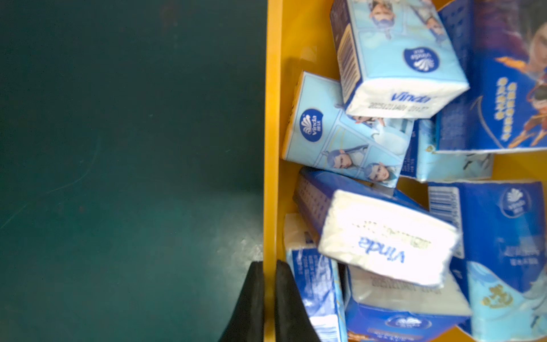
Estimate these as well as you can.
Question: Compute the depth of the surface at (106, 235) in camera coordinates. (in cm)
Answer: 15.0 centimetres

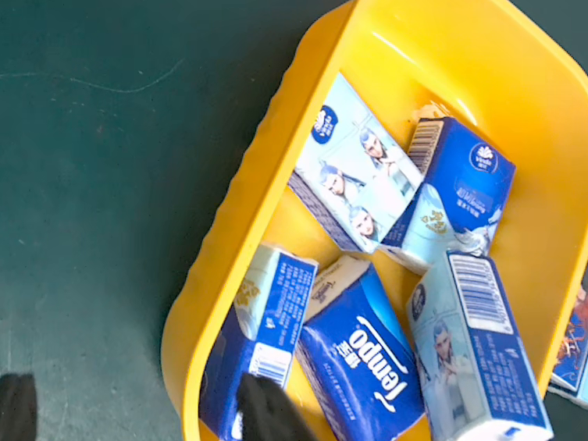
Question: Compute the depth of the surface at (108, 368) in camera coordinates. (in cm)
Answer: 25.0 centimetres

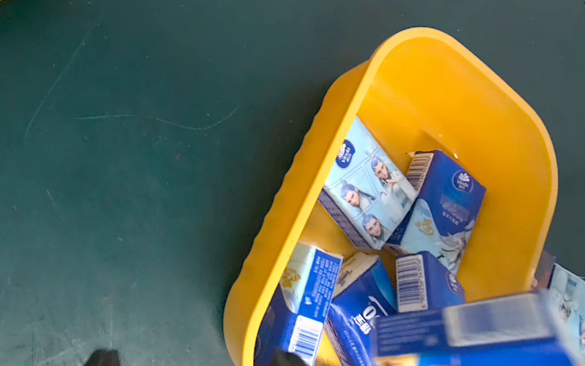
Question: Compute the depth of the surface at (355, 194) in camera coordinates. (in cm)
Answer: 27.6 centimetres

